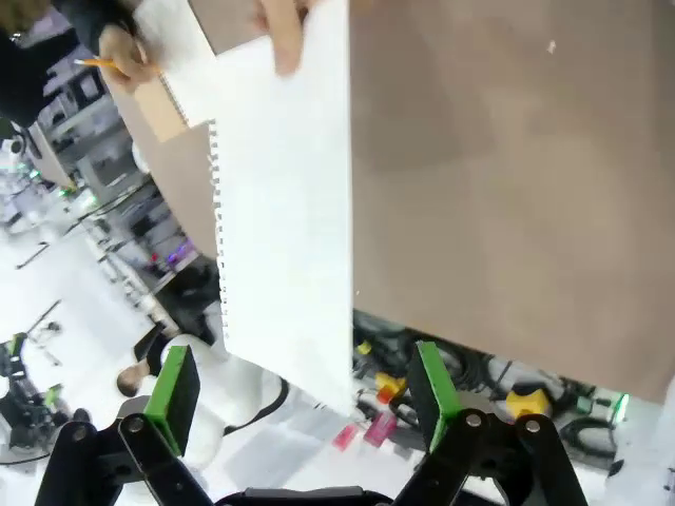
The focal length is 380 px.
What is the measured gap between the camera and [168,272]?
8.272 feet

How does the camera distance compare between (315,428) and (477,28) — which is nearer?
(477,28)

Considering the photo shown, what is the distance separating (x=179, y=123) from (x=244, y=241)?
397mm

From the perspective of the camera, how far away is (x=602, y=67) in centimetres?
18.6

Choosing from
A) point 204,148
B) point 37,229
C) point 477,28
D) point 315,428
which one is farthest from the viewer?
point 37,229

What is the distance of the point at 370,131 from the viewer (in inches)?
13.80

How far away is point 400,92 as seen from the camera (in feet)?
0.990

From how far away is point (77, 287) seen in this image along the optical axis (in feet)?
6.609

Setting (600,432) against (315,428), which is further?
(315,428)

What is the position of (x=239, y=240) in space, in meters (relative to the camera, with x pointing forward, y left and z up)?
(0.253, 0.066, 0.014)

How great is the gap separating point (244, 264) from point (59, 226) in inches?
84.10

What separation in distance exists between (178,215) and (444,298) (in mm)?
611

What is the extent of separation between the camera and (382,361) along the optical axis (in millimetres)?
947

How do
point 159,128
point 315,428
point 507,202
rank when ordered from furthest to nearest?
point 315,428 → point 159,128 → point 507,202

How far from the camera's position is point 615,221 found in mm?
251

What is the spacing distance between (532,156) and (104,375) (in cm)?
266.0

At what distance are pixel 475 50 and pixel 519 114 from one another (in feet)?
0.191

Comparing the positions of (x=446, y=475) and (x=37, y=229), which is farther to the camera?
(x=37, y=229)

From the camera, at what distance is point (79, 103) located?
2.110 metres

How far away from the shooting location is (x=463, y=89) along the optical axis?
265 mm

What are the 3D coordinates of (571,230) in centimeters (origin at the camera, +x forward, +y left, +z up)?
(28.5, -19.8, 2.7)

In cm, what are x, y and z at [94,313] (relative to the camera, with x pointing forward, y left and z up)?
(207.4, 154.2, -32.7)

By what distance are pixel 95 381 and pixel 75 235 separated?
96.5cm
